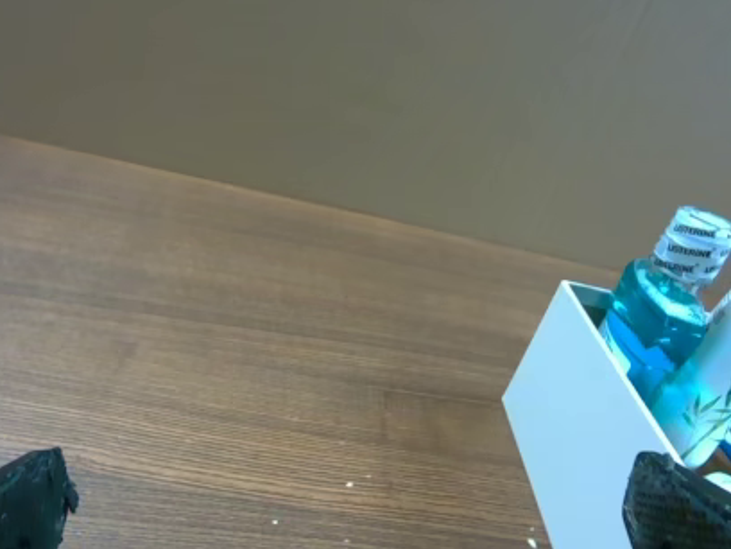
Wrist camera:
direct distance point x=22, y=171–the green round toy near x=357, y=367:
No green round toy in this image
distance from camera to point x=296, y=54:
54.8 centimeters
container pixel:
x=590, y=435
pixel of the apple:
Not in view
